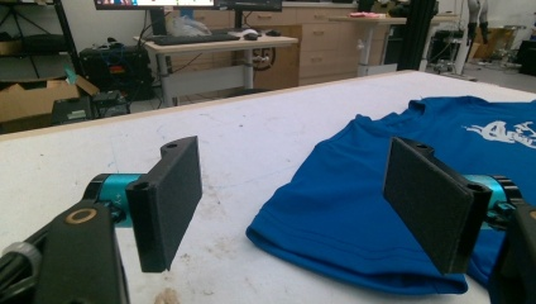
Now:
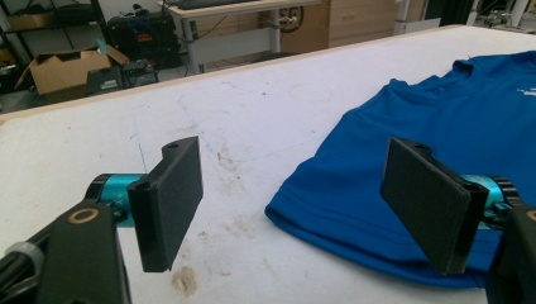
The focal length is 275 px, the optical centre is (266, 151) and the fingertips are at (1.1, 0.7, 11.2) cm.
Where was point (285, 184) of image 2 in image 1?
[264, 207]
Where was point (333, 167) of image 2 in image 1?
[308, 192]
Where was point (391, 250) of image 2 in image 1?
[363, 264]
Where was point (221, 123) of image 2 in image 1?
[201, 152]
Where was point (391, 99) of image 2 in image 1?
[357, 132]
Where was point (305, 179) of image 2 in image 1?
[283, 202]
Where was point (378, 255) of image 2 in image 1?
[351, 269]
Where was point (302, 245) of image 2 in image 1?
[282, 263]
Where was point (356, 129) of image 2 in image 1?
[328, 158]
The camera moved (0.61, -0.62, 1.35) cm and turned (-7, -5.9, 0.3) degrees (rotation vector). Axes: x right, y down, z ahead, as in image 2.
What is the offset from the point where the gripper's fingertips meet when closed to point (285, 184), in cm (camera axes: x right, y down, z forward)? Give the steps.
Same point in image 1: (264, 207)
Lens distortion: small
With the camera's turn undone = (264, 207) rotated by (7, 5.9, -0.3) degrees = (292, 173)
Parallax in y = 173 - 184 = -11 px
Pixels from centre = 173 - 151 = 22 px
Depth = (focal length * move down - pixels from centre * move ahead) / parallax = (275 * (-0.62) - 22 * 1.35) / (-11) = (-170.5 - 29.7) / (-11) = -200.2 / (-11) = 18.2 cm
Right of the camera = (x - centre x) * depth / focal length = (285 - 266) * 18.2 / 275 = 1.3 cm
Down from the camera = (y - centre y) * depth / focal length = (184 - 151) * 18.2 / 275 = 2.2 cm
Offset = (right, down, depth) - fingertips = (1.3, 2.2, 18.2) - (1.1, 0.7, 11.2) = (0.2, 1.5, 7.0) cm
Between the fingers? no
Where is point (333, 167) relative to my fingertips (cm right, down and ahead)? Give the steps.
Same point in image 1: (308, 192)
Lens distortion: small
With the camera's turn undone = (308, 192) rotated by (7, 5.9, -0.3) degrees = (337, 158)
Parallax in y = 158 - 167 = -9 px, too small to triangulate
Depth by eye ~ 19.2 cm
Right of the camera = (x - centre x) * depth / focal length = (333 - 266) * 19.2 / 275 = 4.7 cm
Down from the camera = (y - centre y) * depth / focal length = (167 - 151) * 19.2 / 275 = 1.1 cm
Offset = (right, down, depth) - fingertips = (4.7, 1.1, 19.2) - (1.1, 0.7, 11.2) = (3.6, 0.4, 8.0) cm
Between the fingers? no
